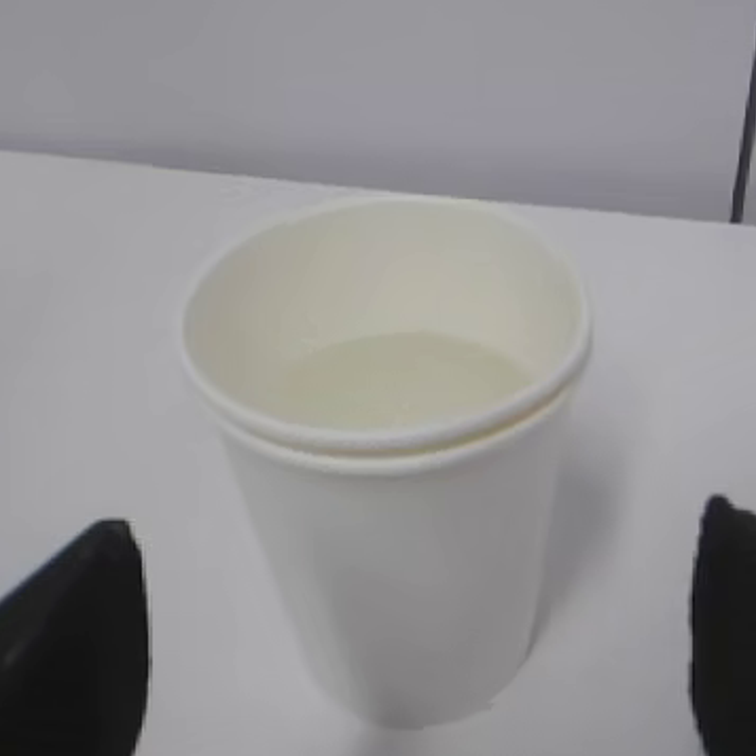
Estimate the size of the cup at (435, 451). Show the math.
Real span ≈ 10.4 cm
Edges: (334, 203), (521, 662)
Span in pixels = √((521 - 334)² + (662 - 203)²) = 496 px
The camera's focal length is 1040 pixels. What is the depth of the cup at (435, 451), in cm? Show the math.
Distance from the camera = focal length × real span / span in pixels = 1040 × 10.4 / 496 = 21.8 cm
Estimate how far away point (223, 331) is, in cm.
19.7
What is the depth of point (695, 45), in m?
0.35
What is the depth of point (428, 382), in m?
0.23
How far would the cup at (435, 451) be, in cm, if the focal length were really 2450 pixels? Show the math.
Distance from the camera = focal length × real span / span in pixels = 2450 × 10.4 / 496 = 51.4 cm
